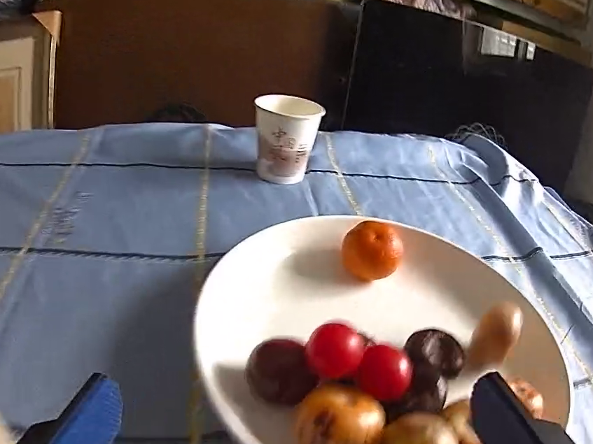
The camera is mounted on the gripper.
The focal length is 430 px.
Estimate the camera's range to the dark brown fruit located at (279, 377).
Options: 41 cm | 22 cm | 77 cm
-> 22 cm
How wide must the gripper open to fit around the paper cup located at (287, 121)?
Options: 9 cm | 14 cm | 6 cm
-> 6 cm
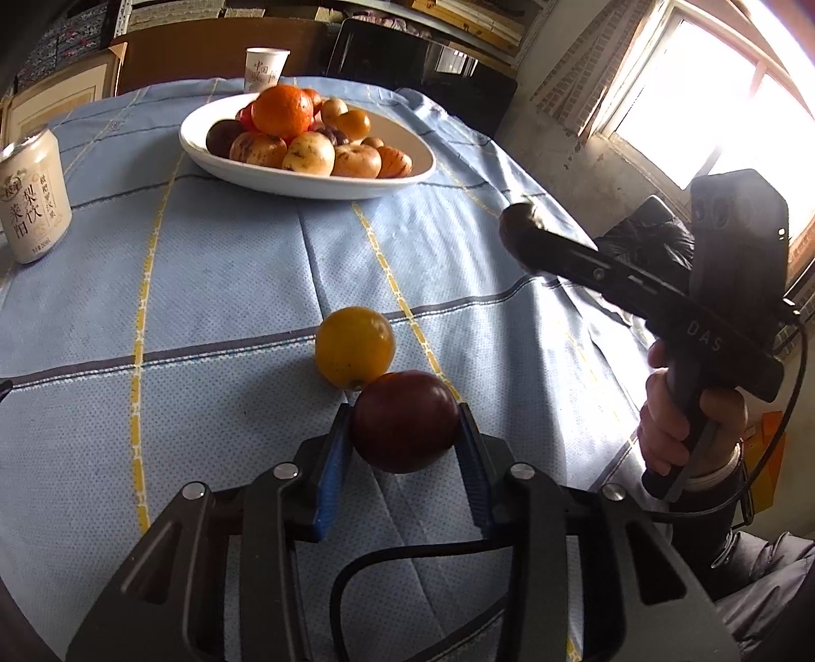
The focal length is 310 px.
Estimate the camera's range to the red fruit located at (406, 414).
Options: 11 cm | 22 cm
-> 11 cm
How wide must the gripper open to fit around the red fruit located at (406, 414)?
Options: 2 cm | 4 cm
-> 4 cm
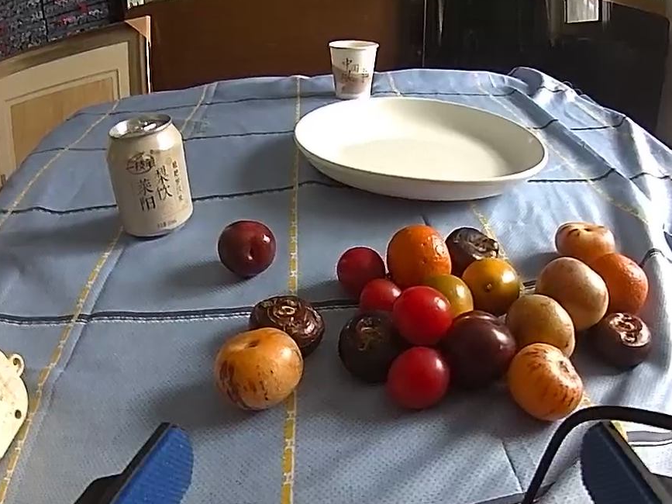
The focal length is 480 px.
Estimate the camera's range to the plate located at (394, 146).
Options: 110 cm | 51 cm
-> 51 cm
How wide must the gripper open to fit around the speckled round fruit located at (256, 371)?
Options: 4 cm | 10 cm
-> 4 cm
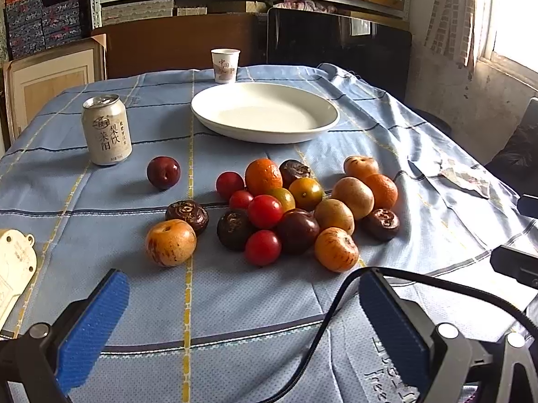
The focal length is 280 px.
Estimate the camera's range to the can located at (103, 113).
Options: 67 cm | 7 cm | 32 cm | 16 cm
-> 32 cm
